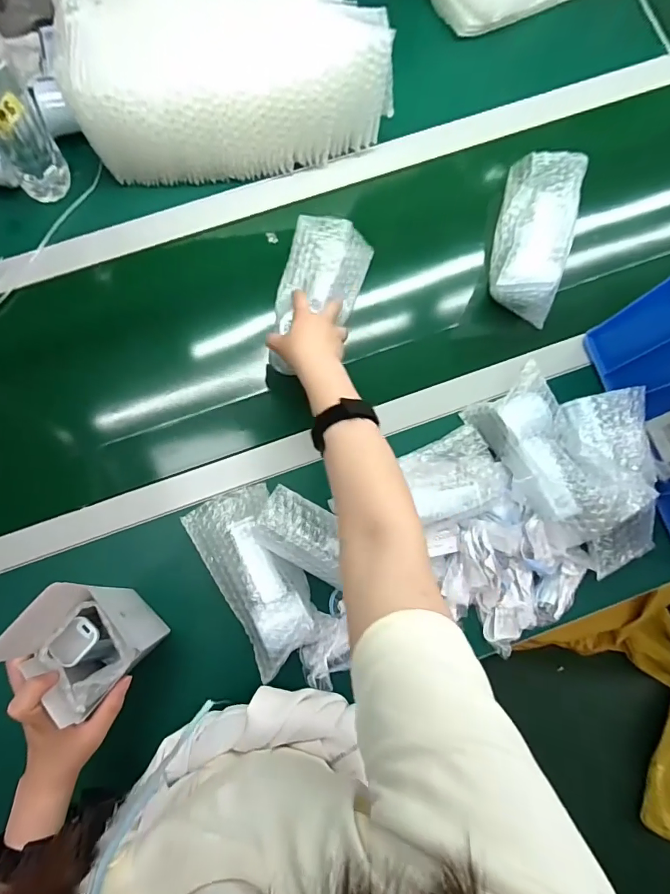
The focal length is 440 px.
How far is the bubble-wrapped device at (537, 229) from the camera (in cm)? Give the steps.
Edge pixels: (567, 151), (527, 323)
Actual size ≈ 22.8 cm
Size in the image = √((567 - 527)² + (323 - 151)²) = 177 px
Depth = focal length × actual size / size in the image = 440 × 22.8 / 177 = 56.7 cm
